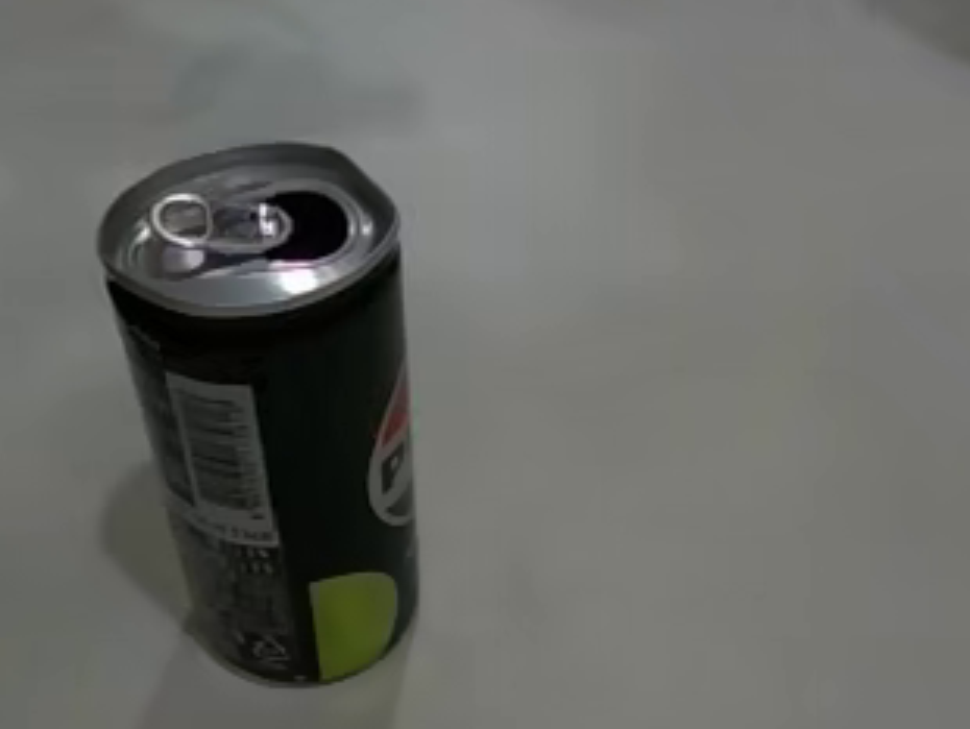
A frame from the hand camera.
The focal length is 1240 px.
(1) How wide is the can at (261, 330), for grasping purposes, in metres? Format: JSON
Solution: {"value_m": 0.048}
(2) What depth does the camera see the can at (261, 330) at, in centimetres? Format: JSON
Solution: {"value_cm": 19.7}
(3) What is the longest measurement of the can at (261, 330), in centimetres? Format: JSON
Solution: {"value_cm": 10.9}
